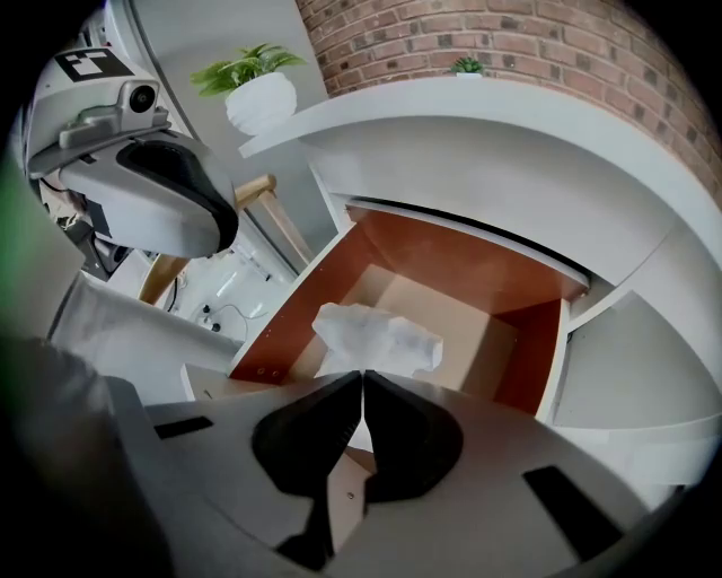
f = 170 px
<question>From this vantage point, how far off is the open desk drawer at (451,265)? A rough figure will do.</question>
<answer>It's 0.20 m away.</answer>
<question>How far is the open desk drawer at (451,265) from the spot at pixel (285,195)? A rough figure will do.</question>
<answer>I get 0.60 m.</answer>
<question>distance the spot at pixel (296,189) and the spot at pixel (481,148)
A rough figure will do.</question>
<answer>About 0.64 m.</answer>
<question>Is the spot at pixel (230,261) or is the spot at pixel (285,195) the farther one from the camera?</question>
<answer>The spot at pixel (230,261) is the more distant one.</answer>
<question>the depth at the spot at pixel (481,148)? A rough figure will do.</question>
<answer>Approximately 0.07 m.</answer>
